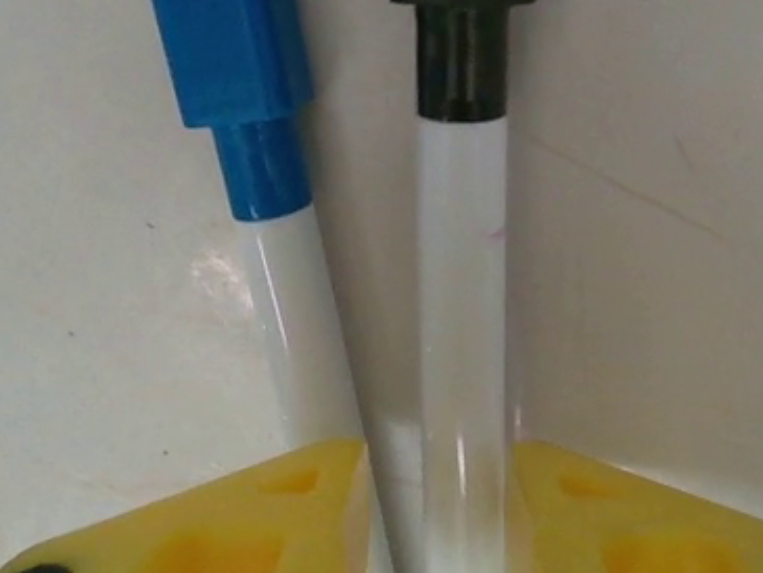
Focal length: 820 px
With a barrier placed midway between the thin blue-capped marker pen at (x=295, y=310) and the thin black-capped marker pen at (x=463, y=352), which side of it in the image, left or right, would the arm reach to grab the thin blue-capped marker pen at (x=295, y=310)?
left

Passing an item from the spot of the thin black-capped marker pen at (x=463, y=352) to the spot of the thin blue-capped marker pen at (x=295, y=310), which image direction does it move: right or left?
left

